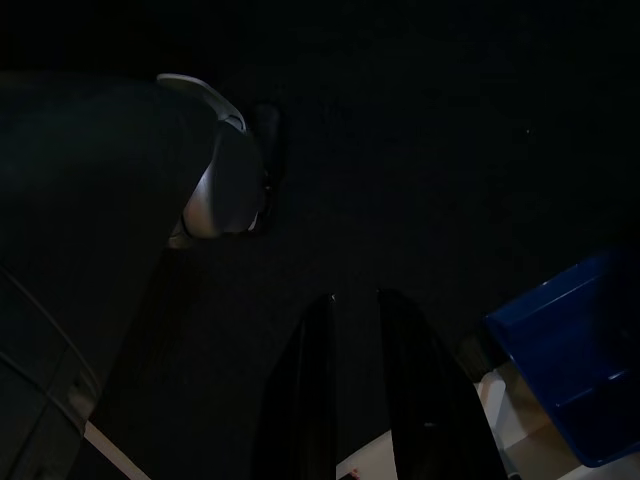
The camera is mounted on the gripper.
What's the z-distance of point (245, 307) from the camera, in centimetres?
66
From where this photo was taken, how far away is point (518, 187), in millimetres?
612
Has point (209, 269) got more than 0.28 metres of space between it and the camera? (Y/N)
Y
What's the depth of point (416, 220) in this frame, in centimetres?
63
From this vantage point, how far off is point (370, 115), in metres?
0.60
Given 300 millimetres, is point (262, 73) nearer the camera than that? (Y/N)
N
